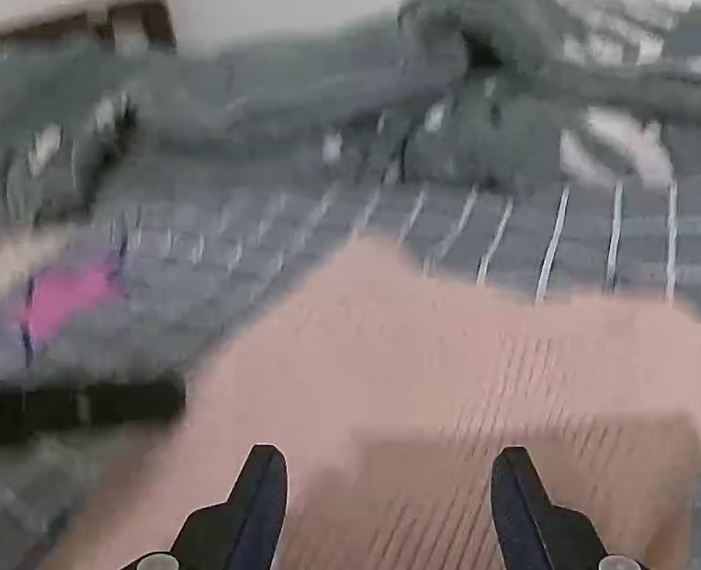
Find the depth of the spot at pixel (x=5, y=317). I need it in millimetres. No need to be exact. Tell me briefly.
The camera is 448 millimeters from the spot at pixel (x=5, y=317).
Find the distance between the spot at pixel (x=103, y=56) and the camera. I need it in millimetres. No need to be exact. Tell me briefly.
It's about 851 millimeters away.
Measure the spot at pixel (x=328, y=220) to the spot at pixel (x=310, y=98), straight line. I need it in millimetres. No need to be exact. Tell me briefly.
I get 155 millimeters.
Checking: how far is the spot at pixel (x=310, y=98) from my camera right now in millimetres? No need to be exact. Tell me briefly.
I'd say 562 millimeters.
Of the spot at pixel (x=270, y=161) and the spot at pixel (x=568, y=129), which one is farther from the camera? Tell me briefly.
The spot at pixel (x=270, y=161) is further away.
